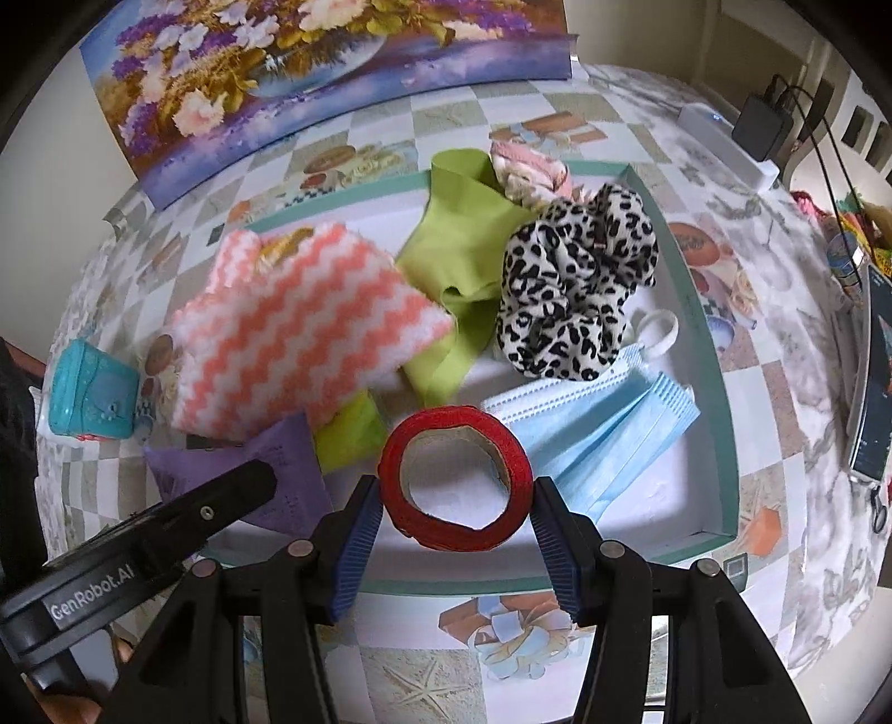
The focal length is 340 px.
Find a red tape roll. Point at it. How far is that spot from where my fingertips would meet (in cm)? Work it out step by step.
Where the fingertips would meet: pixel (454, 486), depth ≈ 12.9 cm
Red tape roll: pixel (435, 534), depth ≈ 10.9 cm
Ahead = object depth - fingertip depth = 10.9 - 12.9 = -2.0 cm
Right of the fingertips ≈ -0.7 cm
Down from the fingertips ≈ 1.2 cm
Straight-line distance = √(ahead² + right² + down²) = √((-2.0)² + (-0.7)² + 1.2²) = 2.4 cm
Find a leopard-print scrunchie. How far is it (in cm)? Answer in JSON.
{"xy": [574, 265], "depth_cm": 12.5}
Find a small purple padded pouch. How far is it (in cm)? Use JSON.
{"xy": [301, 501], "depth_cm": 13.2}
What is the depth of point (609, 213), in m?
0.110
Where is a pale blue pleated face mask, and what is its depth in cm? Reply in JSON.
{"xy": [586, 436], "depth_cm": 13.5}
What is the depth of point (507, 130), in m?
0.228
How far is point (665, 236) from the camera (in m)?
0.156
